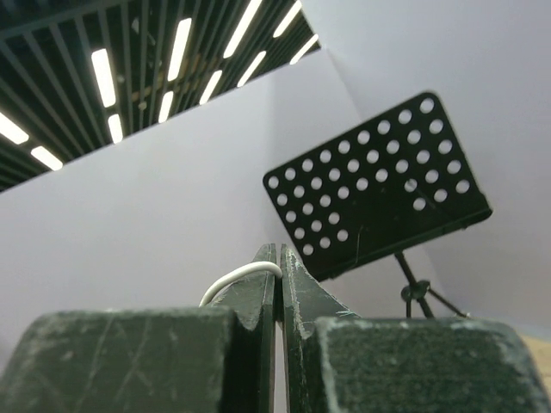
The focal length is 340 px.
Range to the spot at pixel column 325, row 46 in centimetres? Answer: 101.9 cm
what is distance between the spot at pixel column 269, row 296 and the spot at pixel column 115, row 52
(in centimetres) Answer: 335.2 cm
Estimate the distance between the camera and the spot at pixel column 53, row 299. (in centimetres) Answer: 71.3 cm
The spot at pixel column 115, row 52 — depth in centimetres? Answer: 281.4 cm
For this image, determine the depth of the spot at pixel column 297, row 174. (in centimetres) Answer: 73.9 cm
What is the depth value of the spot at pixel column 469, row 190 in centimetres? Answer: 65.4 cm
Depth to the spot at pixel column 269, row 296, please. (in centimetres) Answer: 8.9 cm
